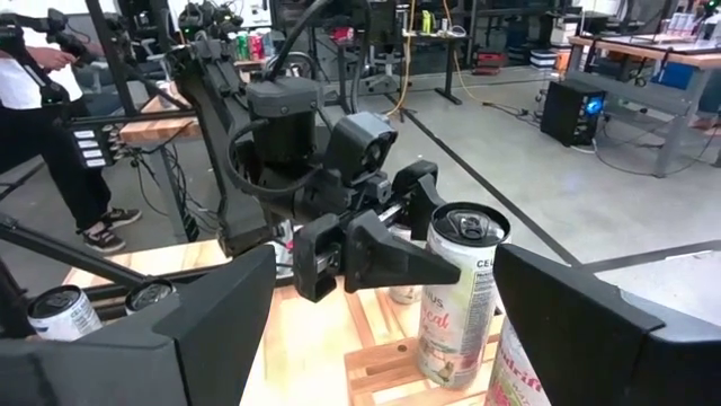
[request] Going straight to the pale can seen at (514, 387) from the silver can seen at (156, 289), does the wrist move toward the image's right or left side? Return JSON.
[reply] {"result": "right"}
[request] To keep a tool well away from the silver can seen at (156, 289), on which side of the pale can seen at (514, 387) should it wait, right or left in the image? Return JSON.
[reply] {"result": "right"}
